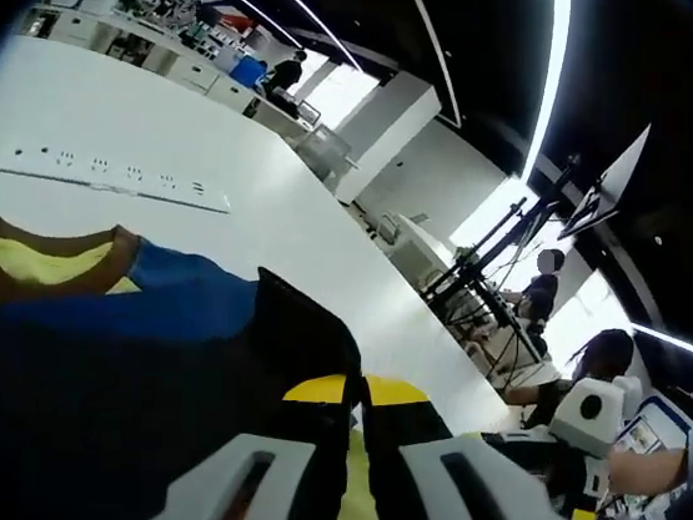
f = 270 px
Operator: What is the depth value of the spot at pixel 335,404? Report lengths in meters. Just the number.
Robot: 0.082
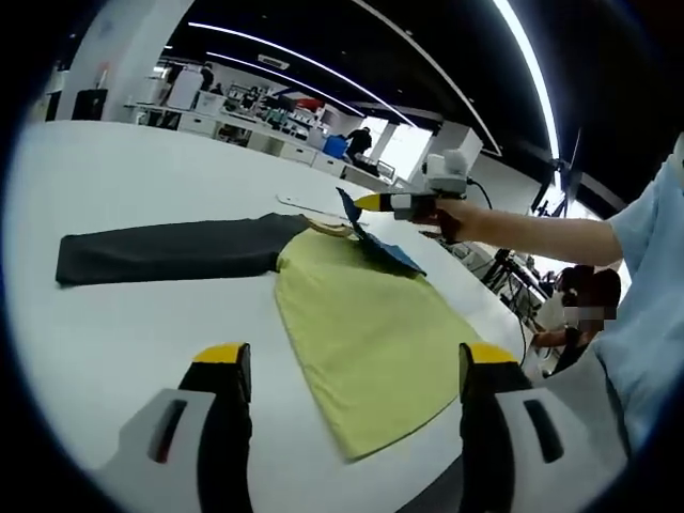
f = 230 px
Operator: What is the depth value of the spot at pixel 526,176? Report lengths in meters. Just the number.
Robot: 3.728
